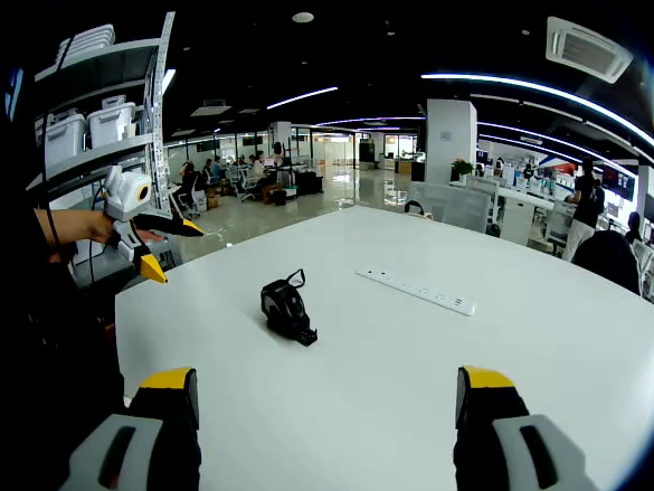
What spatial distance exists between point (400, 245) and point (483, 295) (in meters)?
0.332

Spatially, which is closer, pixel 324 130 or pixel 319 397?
pixel 319 397

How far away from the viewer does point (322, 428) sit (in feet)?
0.729

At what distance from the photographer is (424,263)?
617mm

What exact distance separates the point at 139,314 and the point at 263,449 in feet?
1.440

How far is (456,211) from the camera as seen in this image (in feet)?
3.299

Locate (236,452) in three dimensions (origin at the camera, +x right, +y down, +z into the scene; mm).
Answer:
(-108, 240, 181)

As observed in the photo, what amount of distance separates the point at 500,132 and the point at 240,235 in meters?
6.513

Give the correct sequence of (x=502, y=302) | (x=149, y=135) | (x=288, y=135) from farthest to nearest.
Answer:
(x=288, y=135) → (x=149, y=135) → (x=502, y=302)

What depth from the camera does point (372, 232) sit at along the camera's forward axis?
862mm

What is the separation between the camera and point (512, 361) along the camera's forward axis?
27.1 cm

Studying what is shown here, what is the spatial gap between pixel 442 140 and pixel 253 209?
439.0 cm

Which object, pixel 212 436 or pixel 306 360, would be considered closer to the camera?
pixel 212 436

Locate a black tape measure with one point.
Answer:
(285, 305)

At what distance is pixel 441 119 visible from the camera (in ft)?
14.664

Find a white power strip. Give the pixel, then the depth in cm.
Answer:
[416,291], 49.5 cm

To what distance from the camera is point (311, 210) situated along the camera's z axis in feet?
13.230

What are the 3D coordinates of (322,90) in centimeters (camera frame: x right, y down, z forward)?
(-10.1, -341.8, 438.3)

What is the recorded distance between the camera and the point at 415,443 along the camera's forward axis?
190mm
